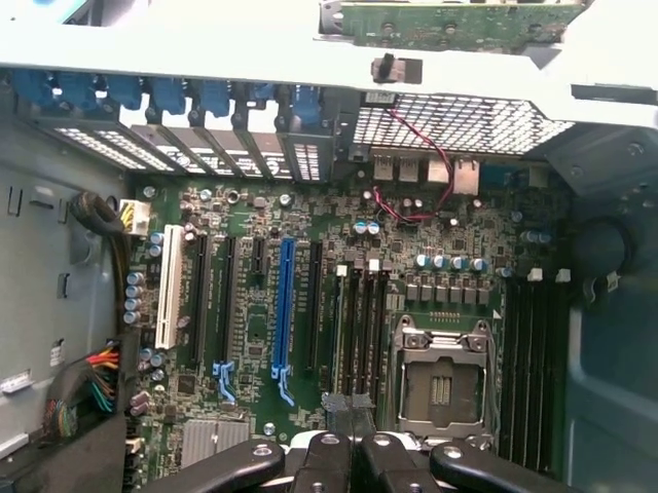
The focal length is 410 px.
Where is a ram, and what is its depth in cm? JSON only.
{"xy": [463, 22], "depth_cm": 25.9}
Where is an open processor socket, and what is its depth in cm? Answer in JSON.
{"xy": [442, 384], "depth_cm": 29.0}
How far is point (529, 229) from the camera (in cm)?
29.9
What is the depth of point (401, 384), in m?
0.290
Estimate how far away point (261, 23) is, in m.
0.320
